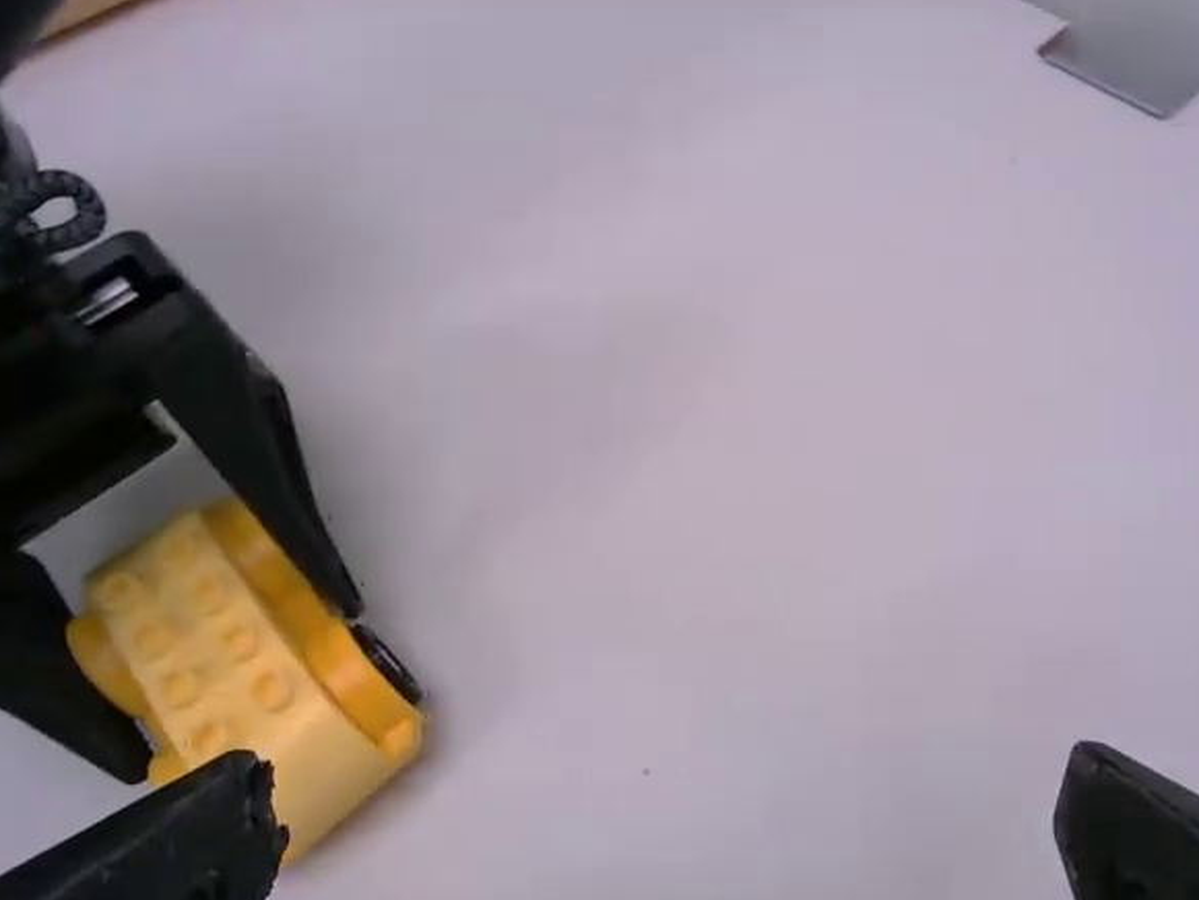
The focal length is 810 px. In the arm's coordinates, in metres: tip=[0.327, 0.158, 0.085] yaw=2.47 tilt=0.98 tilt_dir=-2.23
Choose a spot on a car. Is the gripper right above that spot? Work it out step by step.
Car: at (248, 684)
Going straight down, the gripper lands at: (683, 884)
Offset right in the picture ≈ -0.101 m
Offset up in the picture ≈ 0.041 m
Picture right, in the arm's axes = (cos(yaw), sin(yaw)) = (cos(2.47), sin(2.47)) = (-0.783, 0.622)
Picture up, in the arm's axes = (-sin(yaw), cos(yaw)) = (-0.622, -0.783)
Move = offset right × picture right + offset up × picture up = -0.101 × (-0.783, 0.622) + 0.041 × (-0.622, -0.783) = (0.054, -0.095) m
New position = tip + move = (0.327, 0.158) + (0.054, -0.095) = (0.381, 0.063) m
Length of the move = √(0.054² + (-0.095)²) = 0.109 m
Lined up (within 0.02 m)? 0.109 ≥ 0.02, so no
